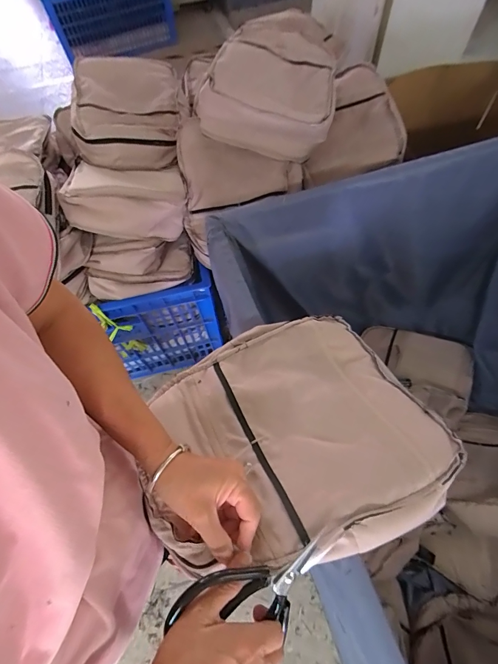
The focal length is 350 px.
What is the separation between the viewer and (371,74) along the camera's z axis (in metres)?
0.904

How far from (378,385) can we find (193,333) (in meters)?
0.780

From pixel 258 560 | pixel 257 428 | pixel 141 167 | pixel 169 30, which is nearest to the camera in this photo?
pixel 258 560

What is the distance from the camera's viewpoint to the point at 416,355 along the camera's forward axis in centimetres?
121.7

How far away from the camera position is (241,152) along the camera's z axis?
85.7 cm

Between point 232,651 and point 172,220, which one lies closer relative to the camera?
point 232,651

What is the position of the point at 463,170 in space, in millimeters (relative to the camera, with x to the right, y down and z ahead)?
(485, -366, 785)

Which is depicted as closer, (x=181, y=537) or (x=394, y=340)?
(x=181, y=537)

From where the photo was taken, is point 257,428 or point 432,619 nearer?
point 257,428

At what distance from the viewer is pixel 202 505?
0.339m

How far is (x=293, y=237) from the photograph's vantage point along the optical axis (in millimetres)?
765

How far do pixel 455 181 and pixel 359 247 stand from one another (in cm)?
25.4

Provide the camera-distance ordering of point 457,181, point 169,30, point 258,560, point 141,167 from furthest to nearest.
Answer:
1. point 169,30
2. point 141,167
3. point 457,181
4. point 258,560

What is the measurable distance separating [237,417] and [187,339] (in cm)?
77.5

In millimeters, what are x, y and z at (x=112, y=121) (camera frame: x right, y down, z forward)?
(-366, -566, 933)

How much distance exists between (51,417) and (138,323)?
820 millimetres

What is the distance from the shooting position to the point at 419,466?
1.300 feet

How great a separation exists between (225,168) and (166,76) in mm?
371

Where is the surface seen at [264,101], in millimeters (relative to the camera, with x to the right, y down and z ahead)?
(35, -515, 775)

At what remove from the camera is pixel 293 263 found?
0.826 meters

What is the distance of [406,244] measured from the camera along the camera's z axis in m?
0.971

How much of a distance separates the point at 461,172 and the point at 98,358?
0.862 m

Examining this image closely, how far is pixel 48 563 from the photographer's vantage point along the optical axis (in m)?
0.233
